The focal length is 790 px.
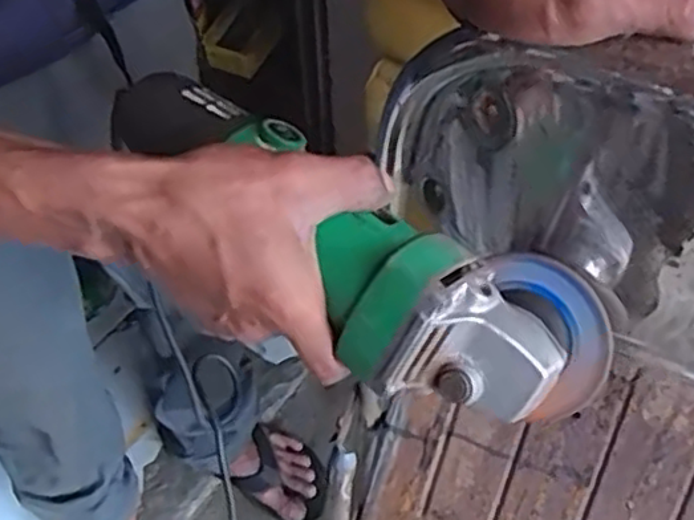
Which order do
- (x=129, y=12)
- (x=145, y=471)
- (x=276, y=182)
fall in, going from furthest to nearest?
(x=145, y=471)
(x=129, y=12)
(x=276, y=182)

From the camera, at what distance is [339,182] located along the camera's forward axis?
349 mm

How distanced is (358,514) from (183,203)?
481 millimetres

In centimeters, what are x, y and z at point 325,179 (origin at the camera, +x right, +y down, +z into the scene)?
(-0.9, -3.5, 34.7)

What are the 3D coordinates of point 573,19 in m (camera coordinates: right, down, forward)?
(0.084, -0.089, 0.293)

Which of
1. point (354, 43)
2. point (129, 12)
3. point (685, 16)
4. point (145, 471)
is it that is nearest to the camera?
point (685, 16)

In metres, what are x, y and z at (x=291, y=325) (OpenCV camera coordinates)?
(-0.025, 0.029, 0.352)

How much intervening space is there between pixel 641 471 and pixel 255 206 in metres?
0.47

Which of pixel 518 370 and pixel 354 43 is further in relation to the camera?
pixel 354 43

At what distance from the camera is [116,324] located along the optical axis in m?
1.28

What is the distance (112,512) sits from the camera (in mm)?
1053

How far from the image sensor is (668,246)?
347 millimetres

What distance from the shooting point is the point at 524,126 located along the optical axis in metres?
0.37

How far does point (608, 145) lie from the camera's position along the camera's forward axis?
34.3 cm

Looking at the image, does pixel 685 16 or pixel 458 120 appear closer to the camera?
pixel 685 16

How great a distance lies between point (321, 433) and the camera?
47.29 inches

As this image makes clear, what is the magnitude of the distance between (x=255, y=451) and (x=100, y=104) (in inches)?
25.92

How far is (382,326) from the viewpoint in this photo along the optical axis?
0.34m

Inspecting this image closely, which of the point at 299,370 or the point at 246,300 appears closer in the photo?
the point at 246,300

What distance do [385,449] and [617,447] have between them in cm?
20.0

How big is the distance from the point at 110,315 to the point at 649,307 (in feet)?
3.45

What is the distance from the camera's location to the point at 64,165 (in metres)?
0.33

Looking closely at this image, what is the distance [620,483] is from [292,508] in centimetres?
56.8
